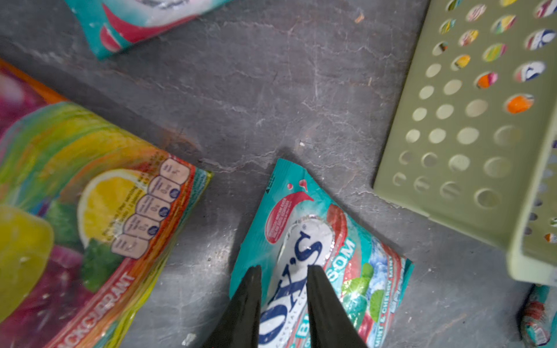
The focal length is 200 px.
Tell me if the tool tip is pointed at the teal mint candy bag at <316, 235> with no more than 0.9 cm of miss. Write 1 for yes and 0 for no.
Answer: 0
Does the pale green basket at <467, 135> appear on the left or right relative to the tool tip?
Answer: For the pale green basket at <467, 135>, it's right.
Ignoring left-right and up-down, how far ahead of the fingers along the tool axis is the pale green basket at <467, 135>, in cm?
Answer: Looks like 3.9 cm.
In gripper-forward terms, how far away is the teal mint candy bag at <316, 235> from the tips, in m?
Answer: I'd say 0.022 m.
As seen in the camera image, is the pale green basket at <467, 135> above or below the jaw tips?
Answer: In the camera image, the pale green basket at <467, 135> is above the jaw tips.
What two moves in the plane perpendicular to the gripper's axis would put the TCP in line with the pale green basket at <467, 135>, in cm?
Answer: It's 10.1 cm to the right and 5.5 cm up.
